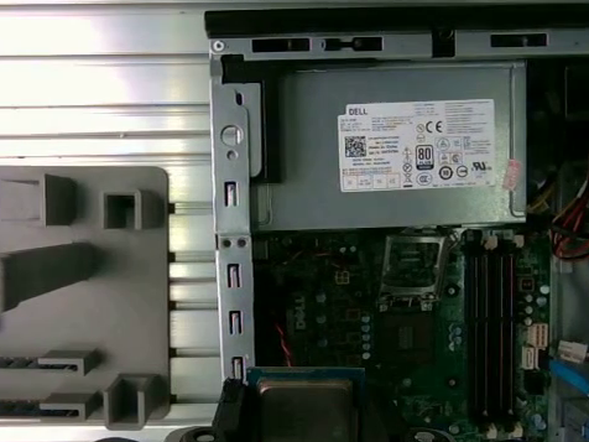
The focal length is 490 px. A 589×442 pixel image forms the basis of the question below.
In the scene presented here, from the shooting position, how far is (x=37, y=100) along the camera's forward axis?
0.39m

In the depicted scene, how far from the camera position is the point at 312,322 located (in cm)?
38.6

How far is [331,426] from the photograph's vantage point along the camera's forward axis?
15.0 cm

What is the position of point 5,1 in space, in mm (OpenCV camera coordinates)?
(-229, -173, 389)

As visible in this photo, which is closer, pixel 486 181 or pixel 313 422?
pixel 313 422

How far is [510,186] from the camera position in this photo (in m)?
0.25

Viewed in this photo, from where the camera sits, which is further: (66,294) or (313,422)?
(66,294)

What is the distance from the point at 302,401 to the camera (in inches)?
5.91

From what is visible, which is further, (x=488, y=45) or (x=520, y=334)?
(x=520, y=334)

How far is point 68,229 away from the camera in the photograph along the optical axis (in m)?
0.39

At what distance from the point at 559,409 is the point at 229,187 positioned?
0.36m

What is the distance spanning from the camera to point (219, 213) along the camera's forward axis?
0.743ft

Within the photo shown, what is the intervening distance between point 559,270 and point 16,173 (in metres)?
0.44

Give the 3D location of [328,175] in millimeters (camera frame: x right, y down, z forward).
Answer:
(17, -22, 243)

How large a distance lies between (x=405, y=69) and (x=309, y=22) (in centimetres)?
5.2

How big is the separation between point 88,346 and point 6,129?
187 millimetres

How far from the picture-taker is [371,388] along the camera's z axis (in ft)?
0.48
